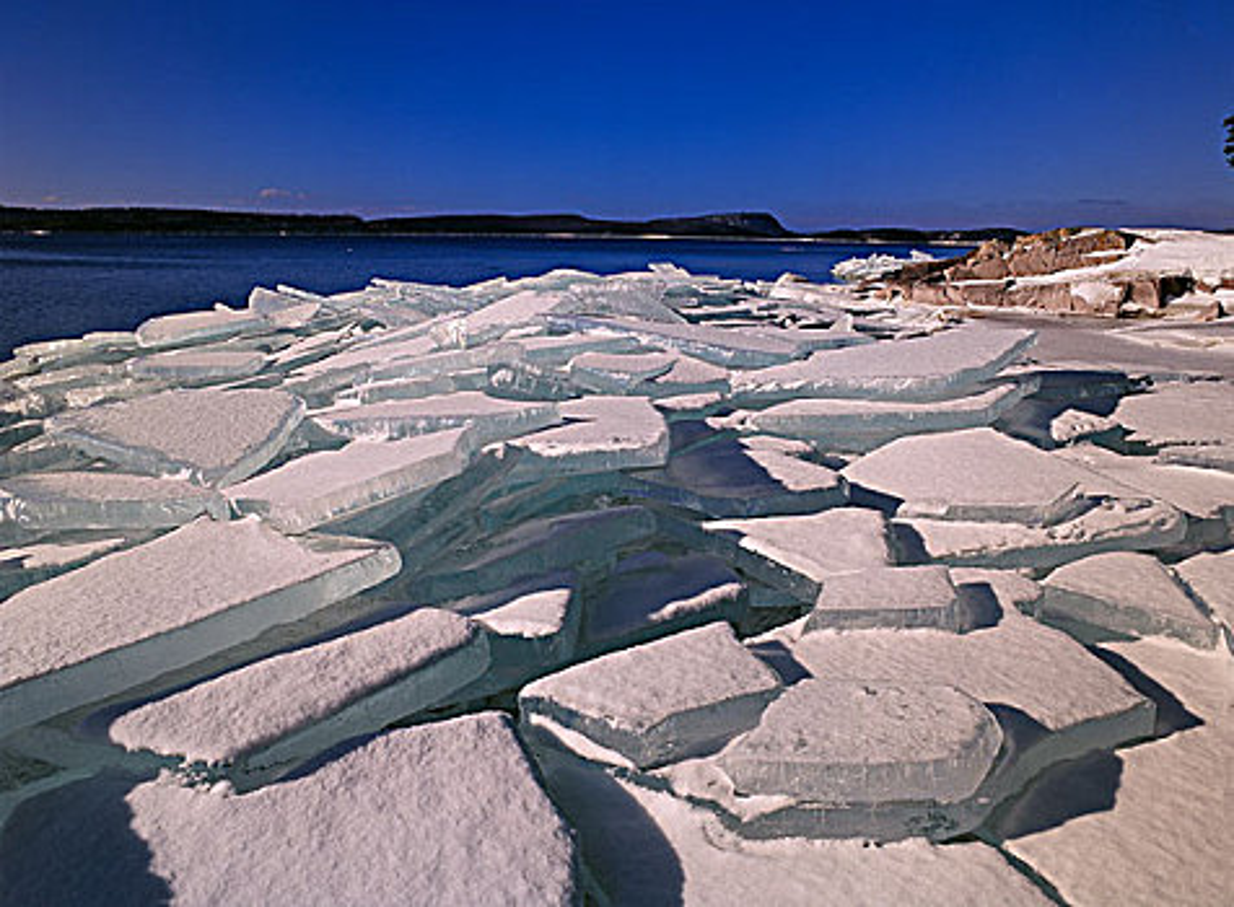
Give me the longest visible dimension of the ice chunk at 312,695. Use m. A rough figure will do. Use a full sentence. Tip to tip, the ice chunk at 312,695 measures about 0.7 meters.
